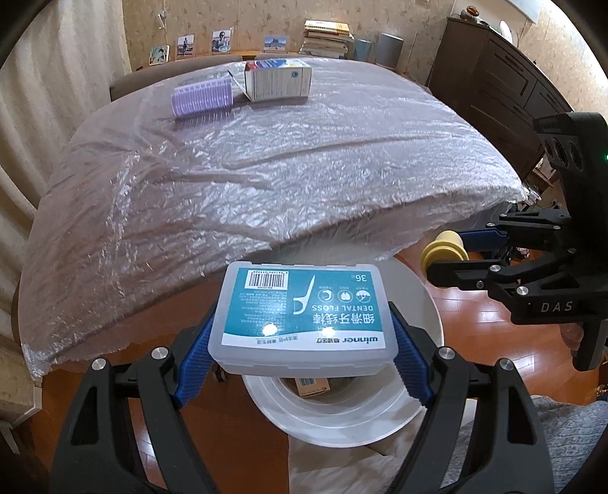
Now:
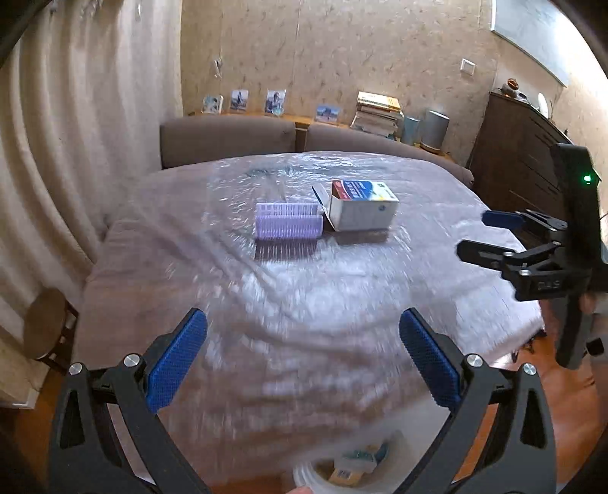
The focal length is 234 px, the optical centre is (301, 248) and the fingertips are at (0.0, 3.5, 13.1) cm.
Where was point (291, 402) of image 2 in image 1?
[184, 226]
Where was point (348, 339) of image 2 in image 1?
[248, 167]
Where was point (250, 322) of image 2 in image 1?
[159, 170]
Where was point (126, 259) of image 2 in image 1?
[69, 170]
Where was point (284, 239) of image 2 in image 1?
[200, 112]
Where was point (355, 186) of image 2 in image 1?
[268, 62]
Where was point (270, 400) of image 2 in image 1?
[163, 229]
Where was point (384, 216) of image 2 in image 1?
[298, 82]
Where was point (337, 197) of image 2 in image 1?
[248, 70]
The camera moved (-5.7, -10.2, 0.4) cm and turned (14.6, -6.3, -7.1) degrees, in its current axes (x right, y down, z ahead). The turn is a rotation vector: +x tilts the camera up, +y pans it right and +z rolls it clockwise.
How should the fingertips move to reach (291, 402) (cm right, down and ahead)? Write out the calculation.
In image 1: (184, 226)
Lens distortion: too large to triangulate
Depth ≈ 15.2 cm
Right of the camera ≈ -0.8 cm
Down from the camera ≈ 11.9 cm
From the fingertips = (right, down, depth) - fingertips = (-0.8, 11.9, 15.2) - (0.0, 3.5, 13.1) = (-0.8, 8.4, 2.1) cm
Would the fingertips close on that exact spot? no
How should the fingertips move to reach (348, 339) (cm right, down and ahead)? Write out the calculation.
In image 1: (248, 167)
Lens distortion: too large to triangulate
Depth ≈ 19.3 cm
Right of the camera ≈ 4.2 cm
Down from the camera ≈ 8.1 cm
From the fingertips = (right, down, depth) - fingertips = (4.2, 8.1, 19.3) - (0.0, 3.5, 13.1) = (4.2, 4.6, 6.2) cm
Would the fingertips close on that exact spot? no
